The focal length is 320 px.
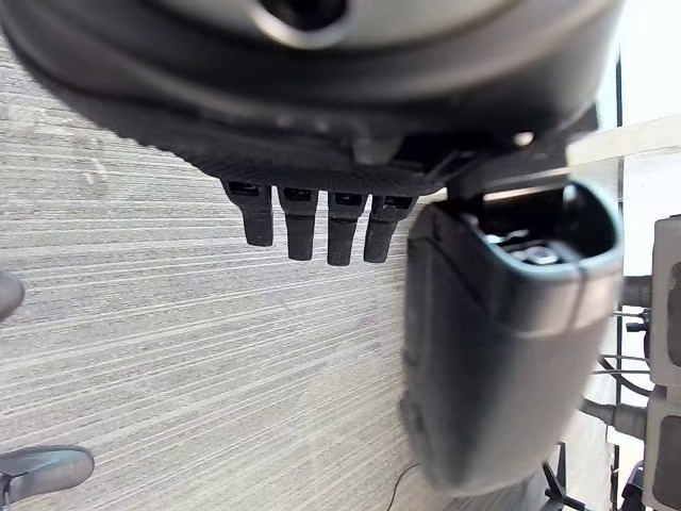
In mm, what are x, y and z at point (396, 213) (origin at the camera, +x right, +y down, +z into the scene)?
(17, -22, 132)

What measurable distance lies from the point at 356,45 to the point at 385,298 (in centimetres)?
100.0

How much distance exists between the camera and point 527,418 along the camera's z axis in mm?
71

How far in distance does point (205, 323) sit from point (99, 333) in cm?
17.0

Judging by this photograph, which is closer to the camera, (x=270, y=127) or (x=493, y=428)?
(x=270, y=127)

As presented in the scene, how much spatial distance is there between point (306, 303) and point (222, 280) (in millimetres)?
221

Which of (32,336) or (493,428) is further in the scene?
(32,336)

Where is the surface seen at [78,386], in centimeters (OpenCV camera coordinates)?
(-45.4, 19.7, 52.7)

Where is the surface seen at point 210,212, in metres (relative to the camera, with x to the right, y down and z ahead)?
(-0.299, -0.113, 0.666)

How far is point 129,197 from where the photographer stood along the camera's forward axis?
22.77 inches

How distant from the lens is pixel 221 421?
67.8 centimetres

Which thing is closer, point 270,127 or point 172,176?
point 270,127

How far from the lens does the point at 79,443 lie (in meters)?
0.527

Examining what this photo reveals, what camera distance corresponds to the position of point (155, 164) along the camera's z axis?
1.989 feet

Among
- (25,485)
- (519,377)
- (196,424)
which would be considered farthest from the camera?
(196,424)

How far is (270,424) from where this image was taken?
0.752 m

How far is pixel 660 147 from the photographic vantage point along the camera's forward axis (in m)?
0.599

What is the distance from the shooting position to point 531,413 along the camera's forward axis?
0.070 m

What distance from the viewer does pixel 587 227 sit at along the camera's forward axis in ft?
0.198

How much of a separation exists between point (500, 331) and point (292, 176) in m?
0.058

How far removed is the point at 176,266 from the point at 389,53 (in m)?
0.680

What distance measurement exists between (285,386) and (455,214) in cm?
79.6

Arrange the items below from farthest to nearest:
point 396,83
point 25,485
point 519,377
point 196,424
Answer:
point 196,424 > point 25,485 > point 519,377 > point 396,83
